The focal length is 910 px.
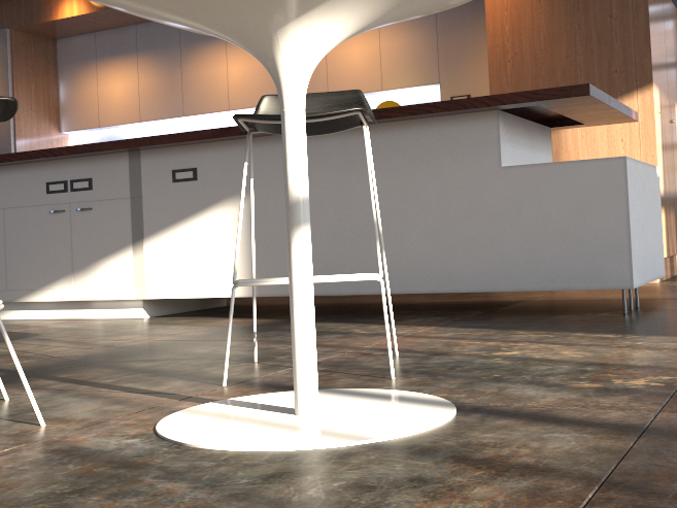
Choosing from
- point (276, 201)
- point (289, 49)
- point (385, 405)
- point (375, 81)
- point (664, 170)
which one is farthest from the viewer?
point (375, 81)

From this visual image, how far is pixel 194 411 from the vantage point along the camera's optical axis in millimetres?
2031

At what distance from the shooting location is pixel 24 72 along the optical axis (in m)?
8.38

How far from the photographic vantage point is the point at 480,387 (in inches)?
85.4

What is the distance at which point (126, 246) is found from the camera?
16.4 feet

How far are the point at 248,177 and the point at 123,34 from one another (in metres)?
4.36

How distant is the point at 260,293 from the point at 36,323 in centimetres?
138

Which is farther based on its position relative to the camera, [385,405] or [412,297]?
[412,297]

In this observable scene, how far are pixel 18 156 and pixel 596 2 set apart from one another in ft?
12.1

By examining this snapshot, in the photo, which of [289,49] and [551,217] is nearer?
[289,49]

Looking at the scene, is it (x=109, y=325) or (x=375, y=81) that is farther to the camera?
(x=375, y=81)

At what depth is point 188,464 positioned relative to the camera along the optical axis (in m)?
1.56

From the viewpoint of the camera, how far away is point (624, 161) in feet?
12.3

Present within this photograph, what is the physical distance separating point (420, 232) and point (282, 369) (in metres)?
1.66

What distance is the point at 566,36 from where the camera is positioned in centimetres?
592

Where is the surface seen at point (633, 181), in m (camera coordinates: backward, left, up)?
(-3.86, -1.26, 0.31)

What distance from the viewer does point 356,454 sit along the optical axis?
1563mm

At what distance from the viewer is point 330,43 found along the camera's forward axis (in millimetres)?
1891

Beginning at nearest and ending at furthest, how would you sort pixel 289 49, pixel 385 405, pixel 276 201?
pixel 289 49 < pixel 385 405 < pixel 276 201

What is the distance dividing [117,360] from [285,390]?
104cm

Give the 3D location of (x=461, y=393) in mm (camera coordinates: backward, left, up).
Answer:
(-2113, -284, -321)

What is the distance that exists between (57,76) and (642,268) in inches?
255

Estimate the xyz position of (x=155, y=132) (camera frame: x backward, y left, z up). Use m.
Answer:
(-8.52, 1.71, 1.14)
